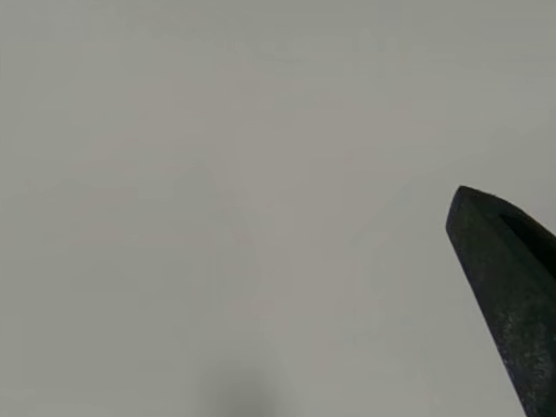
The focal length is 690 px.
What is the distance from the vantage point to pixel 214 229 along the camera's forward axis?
251mm

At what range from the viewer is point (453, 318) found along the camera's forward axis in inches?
8.77

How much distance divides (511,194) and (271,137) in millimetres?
90

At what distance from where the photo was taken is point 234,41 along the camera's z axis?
337 mm

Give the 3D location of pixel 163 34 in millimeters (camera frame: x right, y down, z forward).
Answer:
(-59, -88, 347)

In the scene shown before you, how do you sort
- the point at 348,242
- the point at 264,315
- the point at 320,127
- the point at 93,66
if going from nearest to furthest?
the point at 264,315 < the point at 348,242 < the point at 320,127 < the point at 93,66

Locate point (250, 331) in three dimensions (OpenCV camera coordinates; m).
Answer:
(-0.009, 0.039, 0.220)

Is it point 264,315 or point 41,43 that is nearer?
point 264,315

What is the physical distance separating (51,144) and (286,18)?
13.4cm

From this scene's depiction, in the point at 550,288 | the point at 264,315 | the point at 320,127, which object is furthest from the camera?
the point at 320,127

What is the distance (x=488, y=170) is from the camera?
10.54 inches

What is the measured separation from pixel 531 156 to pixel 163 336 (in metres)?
0.15

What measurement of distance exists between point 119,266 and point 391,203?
9.9 cm

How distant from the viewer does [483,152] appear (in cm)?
27.4

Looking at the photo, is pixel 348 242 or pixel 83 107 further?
pixel 83 107

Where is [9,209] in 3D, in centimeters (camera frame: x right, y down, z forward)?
(-10.8, 0.0, 26.2)

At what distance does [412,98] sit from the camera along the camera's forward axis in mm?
299

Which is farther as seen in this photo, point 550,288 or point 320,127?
point 320,127

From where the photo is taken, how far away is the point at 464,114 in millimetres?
290

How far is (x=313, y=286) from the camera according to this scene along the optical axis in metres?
0.23

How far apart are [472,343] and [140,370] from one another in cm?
9.9

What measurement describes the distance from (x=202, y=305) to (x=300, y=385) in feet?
0.14

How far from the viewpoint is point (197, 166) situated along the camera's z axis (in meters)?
0.28
